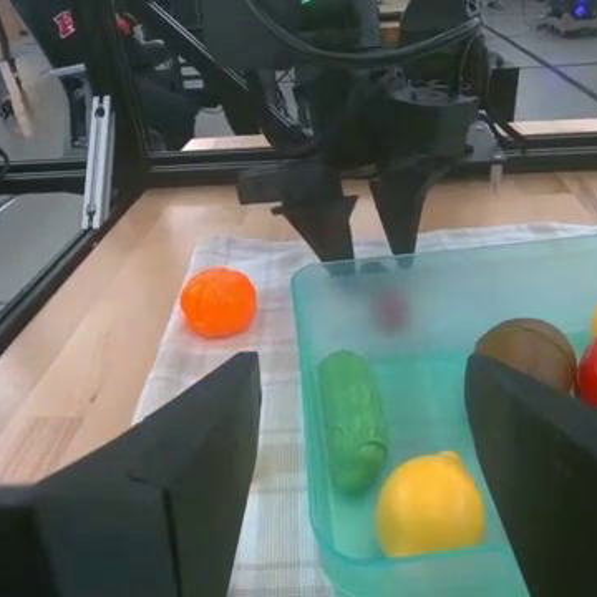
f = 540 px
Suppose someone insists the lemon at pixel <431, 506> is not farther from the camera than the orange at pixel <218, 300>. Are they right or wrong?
Right
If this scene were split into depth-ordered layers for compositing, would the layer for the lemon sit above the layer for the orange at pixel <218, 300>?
Yes
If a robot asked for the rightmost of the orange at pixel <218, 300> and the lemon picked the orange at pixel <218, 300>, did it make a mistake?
Yes
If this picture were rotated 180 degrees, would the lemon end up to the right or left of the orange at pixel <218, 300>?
Left
